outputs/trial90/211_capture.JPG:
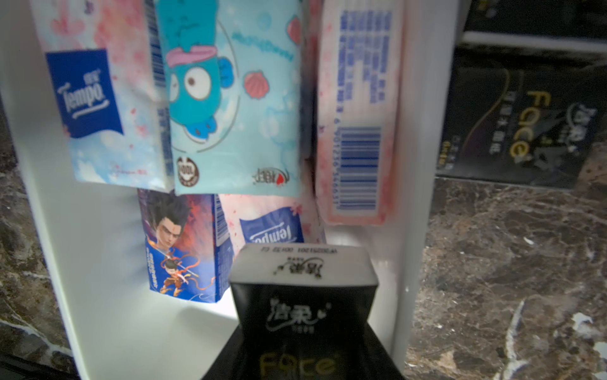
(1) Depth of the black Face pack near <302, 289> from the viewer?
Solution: Approx. 5.6 centimetres
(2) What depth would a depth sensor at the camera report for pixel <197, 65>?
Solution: Approx. 7.3 centimetres
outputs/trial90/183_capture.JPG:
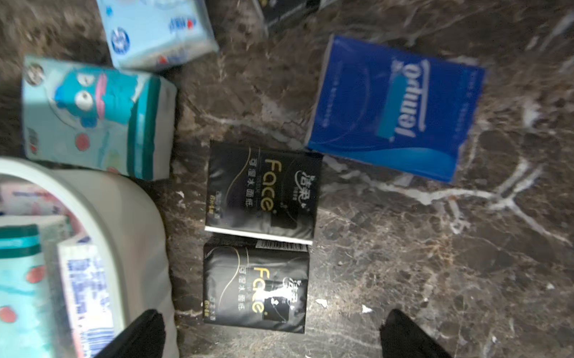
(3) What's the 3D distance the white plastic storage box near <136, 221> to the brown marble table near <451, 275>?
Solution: Approx. 19.0 centimetres
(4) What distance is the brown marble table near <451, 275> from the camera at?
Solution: Approx. 16.2 centimetres
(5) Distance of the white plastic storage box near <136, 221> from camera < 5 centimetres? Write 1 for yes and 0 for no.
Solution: 0
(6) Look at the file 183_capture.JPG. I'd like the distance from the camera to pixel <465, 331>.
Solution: Approx. 16.7 centimetres
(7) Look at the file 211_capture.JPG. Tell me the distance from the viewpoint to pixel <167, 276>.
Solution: Approx. 13.3 centimetres
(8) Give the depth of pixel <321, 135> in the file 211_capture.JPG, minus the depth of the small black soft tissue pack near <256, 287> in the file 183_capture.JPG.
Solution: -6.3 centimetres
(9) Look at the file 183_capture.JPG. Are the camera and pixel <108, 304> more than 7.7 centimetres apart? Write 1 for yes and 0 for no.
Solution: 1
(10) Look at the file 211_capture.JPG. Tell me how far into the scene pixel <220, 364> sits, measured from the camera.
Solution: Approx. 6.2 centimetres
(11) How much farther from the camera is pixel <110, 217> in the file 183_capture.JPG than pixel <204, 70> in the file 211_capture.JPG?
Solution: 2.9 centimetres
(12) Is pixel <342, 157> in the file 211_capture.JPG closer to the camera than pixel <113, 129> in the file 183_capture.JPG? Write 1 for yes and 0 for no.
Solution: 1
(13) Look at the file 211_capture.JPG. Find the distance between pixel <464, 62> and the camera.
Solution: Approx. 9.7 centimetres
